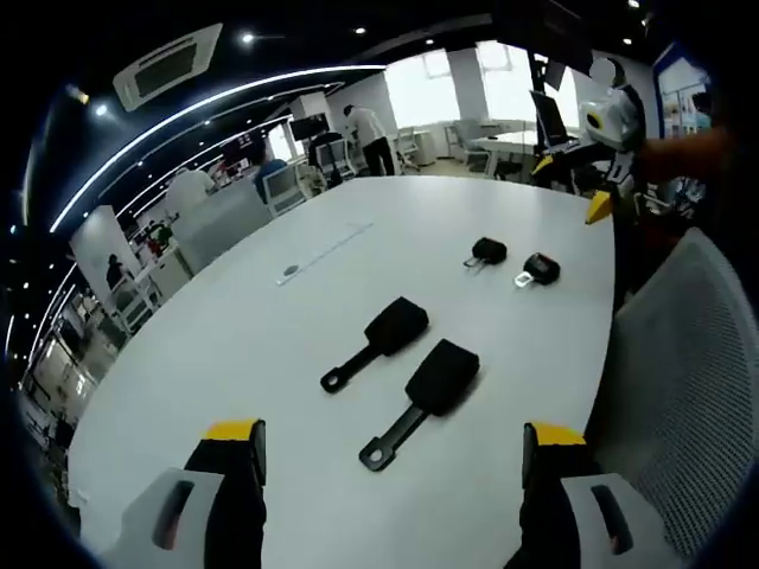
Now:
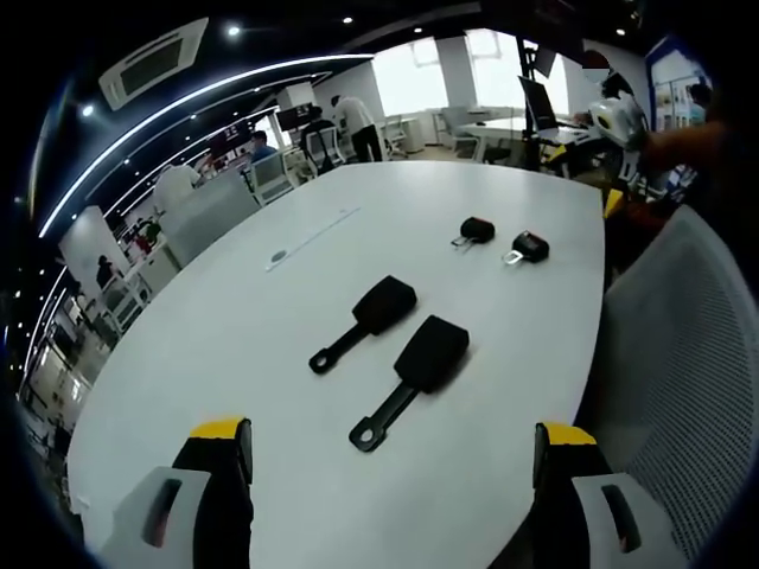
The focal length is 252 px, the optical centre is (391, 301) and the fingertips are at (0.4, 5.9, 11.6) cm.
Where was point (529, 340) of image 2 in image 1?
[538, 364]
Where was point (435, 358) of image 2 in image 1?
[446, 382]
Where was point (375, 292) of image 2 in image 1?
[387, 313]
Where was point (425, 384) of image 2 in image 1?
[434, 407]
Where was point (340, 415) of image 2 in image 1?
[350, 435]
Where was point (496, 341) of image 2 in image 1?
[504, 365]
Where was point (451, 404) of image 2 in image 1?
[460, 426]
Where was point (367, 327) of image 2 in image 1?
[378, 348]
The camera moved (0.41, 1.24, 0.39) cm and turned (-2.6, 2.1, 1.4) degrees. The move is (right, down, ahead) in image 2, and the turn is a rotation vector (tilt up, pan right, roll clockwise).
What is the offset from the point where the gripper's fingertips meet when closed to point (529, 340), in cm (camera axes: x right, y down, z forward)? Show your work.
In image 1: (538, 364)
Lens distortion: too large to triangulate
Depth ≈ 24.9 cm
Right of the camera ≈ 15.4 cm
Down from the camera ≈ 4.3 cm
Offset = (right, down, depth) - fingertips = (15.4, 4.3, 24.9) - (0.4, 5.9, 11.6) = (15.0, -1.6, 13.3) cm
Between the fingers? no
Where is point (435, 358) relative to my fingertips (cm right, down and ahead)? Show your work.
In image 1: (446, 382)
Lens distortion: too large to triangulate
Depth ≈ 23.3 cm
Right of the camera ≈ 4.2 cm
Down from the camera ≈ 5.4 cm
Offset = (right, down, depth) - fingertips = (4.2, 5.4, 23.3) - (0.4, 5.9, 11.6) = (3.8, -0.5, 11.7) cm
Between the fingers? no
